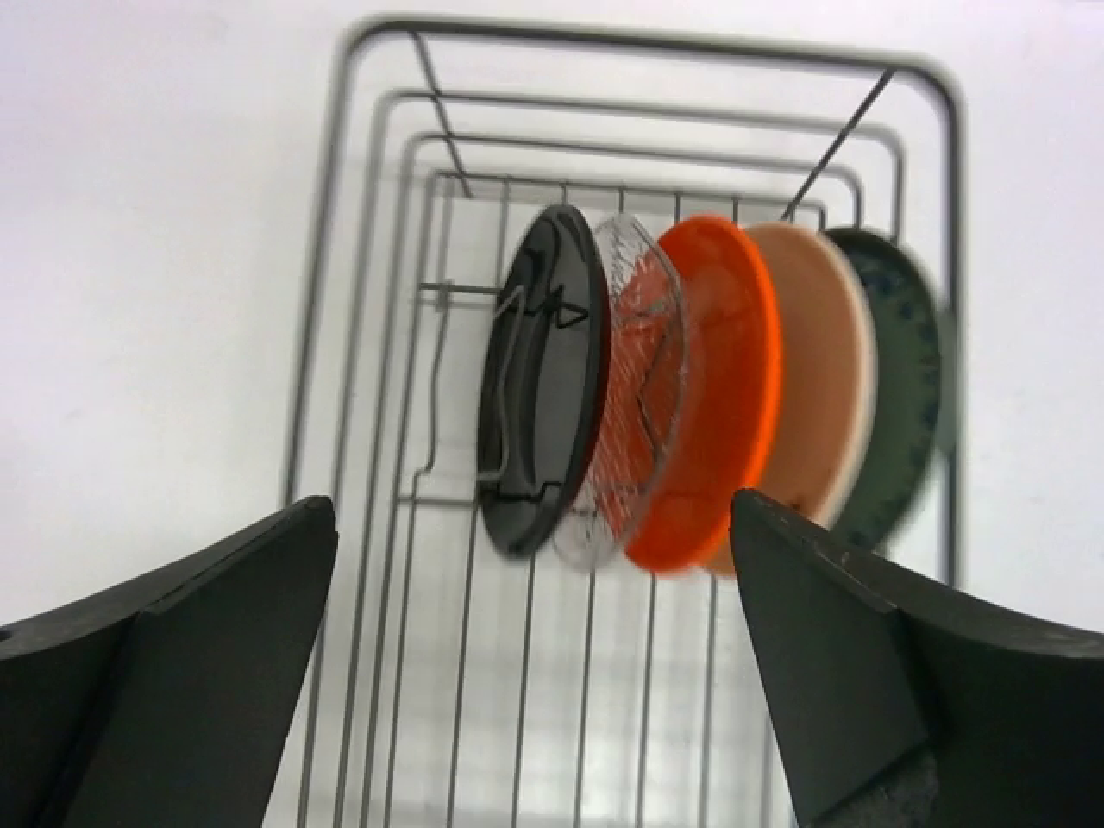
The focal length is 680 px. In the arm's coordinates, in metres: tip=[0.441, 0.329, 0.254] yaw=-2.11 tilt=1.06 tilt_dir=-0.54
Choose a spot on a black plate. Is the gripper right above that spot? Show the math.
Black plate: pixel (549, 378)
Going straight down, the gripper lands at: (541, 522)
Error right in the image ≈ 0.003 m
Error up in the image ≈ 0.053 m
Image right, in the arm's axes = (cos(yaw), sin(yaw)) = (cos(-2.11), sin(-2.11)) = (-0.513, -0.858)
Image up, in the arm's axes = (-sin(yaw), cos(yaw)) = (0.858, -0.513)
Move = error right · image right + error up · image up = 0.003 · (-0.513, -0.858) + 0.053 · (0.858, -0.513) = (0.044, -0.030) m
New position = tip + move = (0.441, 0.329) + (0.044, -0.030) = (0.485, 0.299) m
Length of the move = √(0.044² + (-0.030)²) = 0.053 m
Lined up (within 0.02 m)? 0.053 ≥ 0.02, so no
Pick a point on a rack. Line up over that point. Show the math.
Rack: pixel (485, 690)
Going straight down, the gripper lands at: (541, 522)
Error right in the image ≈ -0.031 m
Error up in the image ≈ -0.082 m
Image right, in the arm's axes = (cos(yaw), sin(yaw)) = (cos(-2.11), sin(-2.11)) = (-0.513, -0.858)
Image up, in the arm's axes = (-sin(yaw), cos(yaw)) = (0.858, -0.513)
Move = error right · image right + error up · image up = -0.031 · (-0.513, -0.858) + (-0.082) · (0.858, -0.513) = (-0.054, 0.069) m
New position = tip + move = (0.441, 0.329) + (-0.054, 0.069) = (0.387, 0.398) m
Length of the move = √((-0.054)² + 0.069²) = 0.088 m
Lined up already (within 0.02 m)? 0.088 ≥ 0.02, so no
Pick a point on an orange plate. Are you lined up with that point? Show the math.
Orange plate: pixel (733, 328)
Going straight down, the gripper lands at: (541, 522)
Error right in the image ≈ 0.071 m
Error up in the image ≈ 0.069 m
Image right, in the arm's axes = (cos(yaw), sin(yaw)) = (cos(-2.11), sin(-2.11)) = (-0.513, -0.858)
Image up, in the arm's axes = (-sin(yaw), cos(yaw)) = (0.858, -0.513)
Move = error right · image right + error up · image up = 0.071 · (-0.513, -0.858) + 0.069 · (0.858, -0.513) = (0.023, -0.096) m
New position = tip + move = (0.441, 0.329) + (0.023, -0.096) = (0.464, 0.233) m
Length of the move = √(0.023² + (-0.096)²) = 0.099 m
Lined up (within 0.02 m)? 0.099 ≥ 0.02, so no
